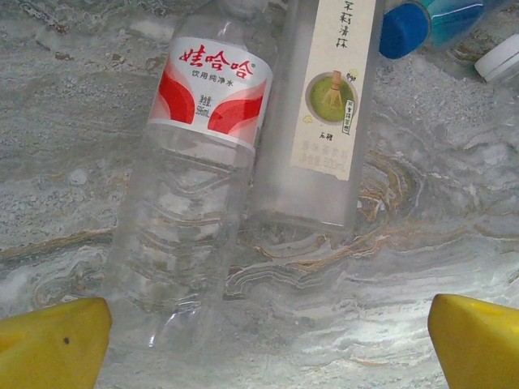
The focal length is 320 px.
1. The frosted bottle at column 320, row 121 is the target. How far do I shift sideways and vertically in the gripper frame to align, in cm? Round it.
Right by 3 centimetres; up by 3 centimetres
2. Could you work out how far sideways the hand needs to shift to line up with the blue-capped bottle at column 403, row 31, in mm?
Right by 86 millimetres
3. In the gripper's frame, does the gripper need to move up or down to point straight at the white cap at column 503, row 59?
Up
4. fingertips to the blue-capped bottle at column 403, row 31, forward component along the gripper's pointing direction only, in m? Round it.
0.16 metres
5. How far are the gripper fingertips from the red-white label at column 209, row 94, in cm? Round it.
11 centimetres
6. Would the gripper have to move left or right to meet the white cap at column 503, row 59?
Right
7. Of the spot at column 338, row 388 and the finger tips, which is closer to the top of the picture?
The finger tips
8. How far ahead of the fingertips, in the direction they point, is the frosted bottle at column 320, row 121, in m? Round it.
0.10 metres
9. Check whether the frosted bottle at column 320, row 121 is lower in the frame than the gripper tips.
No
